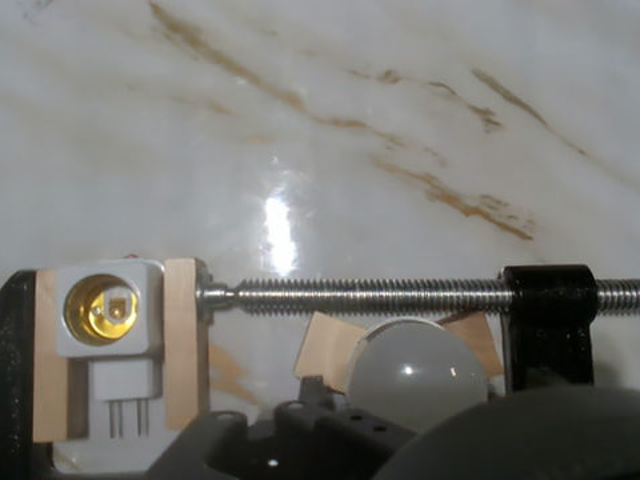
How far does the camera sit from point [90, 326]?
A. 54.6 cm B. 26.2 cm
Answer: B
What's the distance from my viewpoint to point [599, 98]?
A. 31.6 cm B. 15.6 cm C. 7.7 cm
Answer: A
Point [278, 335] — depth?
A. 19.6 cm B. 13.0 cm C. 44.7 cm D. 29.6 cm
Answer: D
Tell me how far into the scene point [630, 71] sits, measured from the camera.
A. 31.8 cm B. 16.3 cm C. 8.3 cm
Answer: A
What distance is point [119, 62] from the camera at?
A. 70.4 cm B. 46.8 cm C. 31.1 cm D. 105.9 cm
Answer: C
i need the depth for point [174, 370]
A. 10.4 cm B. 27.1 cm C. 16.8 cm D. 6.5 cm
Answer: B
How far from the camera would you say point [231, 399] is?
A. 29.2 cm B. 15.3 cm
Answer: A
